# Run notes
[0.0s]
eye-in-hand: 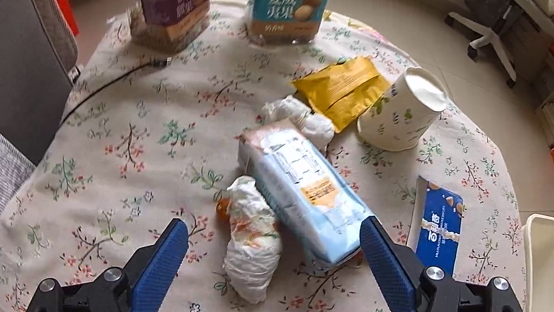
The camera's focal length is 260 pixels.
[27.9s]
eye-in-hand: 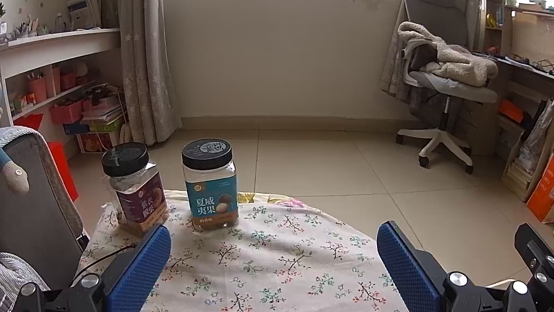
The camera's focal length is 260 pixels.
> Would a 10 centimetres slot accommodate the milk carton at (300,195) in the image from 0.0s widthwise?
Yes.
